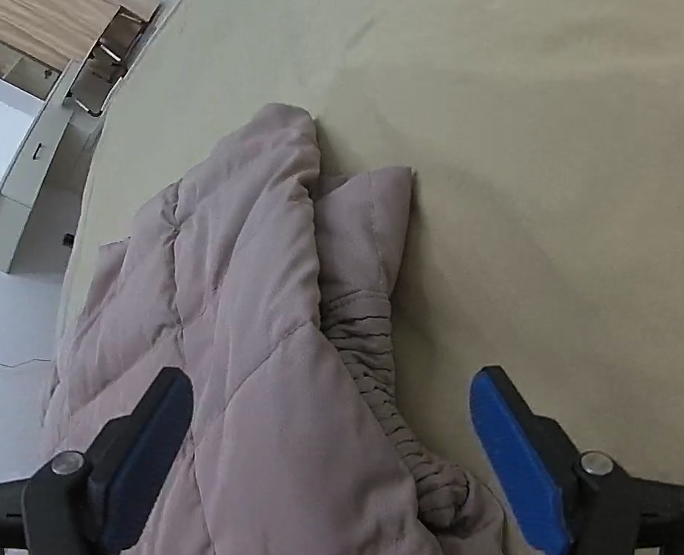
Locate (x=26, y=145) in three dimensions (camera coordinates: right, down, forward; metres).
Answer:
(-1.610, -0.654, 1.832)

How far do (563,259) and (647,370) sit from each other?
0.184ft

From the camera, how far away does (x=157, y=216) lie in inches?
11.45

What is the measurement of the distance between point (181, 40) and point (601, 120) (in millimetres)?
1129

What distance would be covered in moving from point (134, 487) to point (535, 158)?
0.193 metres

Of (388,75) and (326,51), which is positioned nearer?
(388,75)

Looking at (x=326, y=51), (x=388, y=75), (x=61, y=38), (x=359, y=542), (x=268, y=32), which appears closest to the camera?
(x=359, y=542)

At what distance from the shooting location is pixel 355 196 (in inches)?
8.67

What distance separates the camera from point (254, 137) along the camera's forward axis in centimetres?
28.8

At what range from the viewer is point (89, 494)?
6.4cm

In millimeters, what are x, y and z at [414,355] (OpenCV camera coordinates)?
(33, 35, 200)

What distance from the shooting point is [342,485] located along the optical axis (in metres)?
0.127

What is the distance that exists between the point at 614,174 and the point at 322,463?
154 millimetres

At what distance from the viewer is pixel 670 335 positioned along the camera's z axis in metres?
0.127

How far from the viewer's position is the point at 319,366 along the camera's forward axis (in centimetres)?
15.0

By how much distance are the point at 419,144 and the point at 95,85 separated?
3081mm

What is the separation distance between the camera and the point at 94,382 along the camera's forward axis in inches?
10.19

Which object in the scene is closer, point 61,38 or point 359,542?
point 359,542

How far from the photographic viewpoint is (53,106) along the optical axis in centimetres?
212.8

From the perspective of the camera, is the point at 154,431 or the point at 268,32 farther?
the point at 268,32

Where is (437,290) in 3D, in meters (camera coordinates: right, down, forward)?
(0.043, 0.006, 0.203)

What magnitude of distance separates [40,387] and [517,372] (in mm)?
2193

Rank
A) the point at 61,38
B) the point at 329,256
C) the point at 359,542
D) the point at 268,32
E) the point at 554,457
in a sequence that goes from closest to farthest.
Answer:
the point at 554,457 < the point at 359,542 < the point at 329,256 < the point at 268,32 < the point at 61,38
